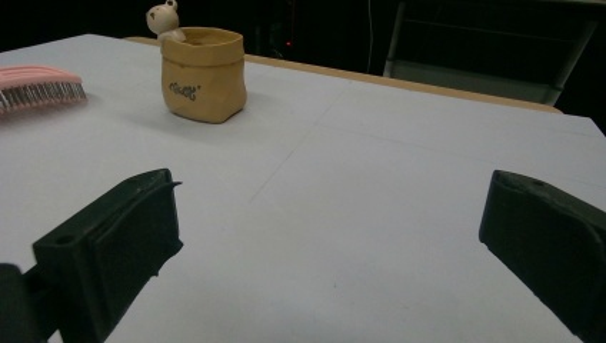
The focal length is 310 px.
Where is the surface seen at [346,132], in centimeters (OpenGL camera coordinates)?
(4.4, 3.9, -31.0)

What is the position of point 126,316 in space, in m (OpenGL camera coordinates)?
(-0.085, -0.070, -0.149)

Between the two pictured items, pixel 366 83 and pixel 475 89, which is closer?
pixel 366 83

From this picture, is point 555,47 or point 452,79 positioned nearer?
point 555,47

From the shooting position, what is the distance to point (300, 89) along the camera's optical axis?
0.402 meters

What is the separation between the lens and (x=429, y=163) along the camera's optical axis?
0.270m

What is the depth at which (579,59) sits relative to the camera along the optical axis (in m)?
1.291

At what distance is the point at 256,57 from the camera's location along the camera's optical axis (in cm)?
57.2

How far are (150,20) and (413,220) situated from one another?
27.5 centimetres

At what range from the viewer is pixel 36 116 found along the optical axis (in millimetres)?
309

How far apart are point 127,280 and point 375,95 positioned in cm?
37.4

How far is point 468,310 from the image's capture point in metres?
0.160

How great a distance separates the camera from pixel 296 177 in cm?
24.5

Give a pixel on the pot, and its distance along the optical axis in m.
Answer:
(203, 76), 0.285 m

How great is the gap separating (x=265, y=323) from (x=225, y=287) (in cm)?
3.0

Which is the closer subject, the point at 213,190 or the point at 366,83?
the point at 213,190

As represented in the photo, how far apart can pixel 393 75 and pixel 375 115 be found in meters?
1.457

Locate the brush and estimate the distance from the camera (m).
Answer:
(39, 82), 0.308 m

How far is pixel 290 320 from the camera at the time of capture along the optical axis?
0.496ft
